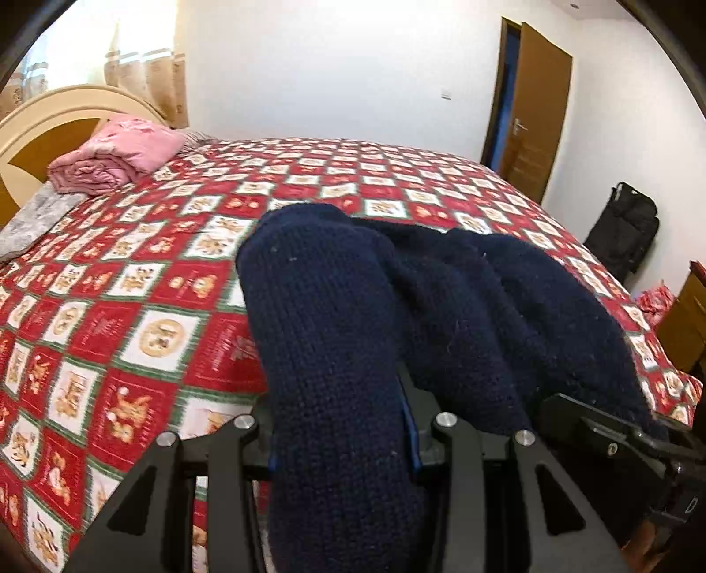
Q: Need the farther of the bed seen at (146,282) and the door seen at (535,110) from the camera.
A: The door.
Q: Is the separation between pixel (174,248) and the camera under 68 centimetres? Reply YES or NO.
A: YES.
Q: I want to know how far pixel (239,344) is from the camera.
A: 24.4 centimetres.
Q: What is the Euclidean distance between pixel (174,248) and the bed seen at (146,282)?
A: 8.5 centimetres.
